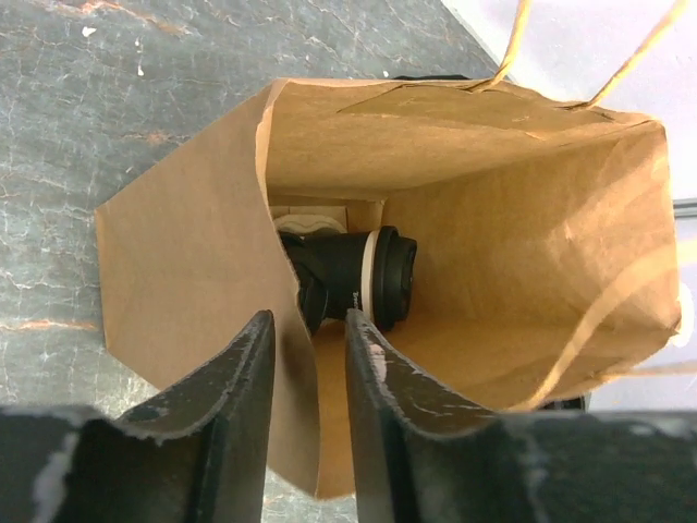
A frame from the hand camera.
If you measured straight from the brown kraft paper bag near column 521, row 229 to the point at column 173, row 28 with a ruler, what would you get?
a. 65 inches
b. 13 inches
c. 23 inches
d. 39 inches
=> b. 13 inches
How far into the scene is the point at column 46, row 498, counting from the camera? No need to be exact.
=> 1 inch
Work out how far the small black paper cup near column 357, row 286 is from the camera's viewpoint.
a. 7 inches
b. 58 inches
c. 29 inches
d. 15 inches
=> d. 15 inches
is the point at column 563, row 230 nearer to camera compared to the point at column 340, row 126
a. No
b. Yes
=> a. No
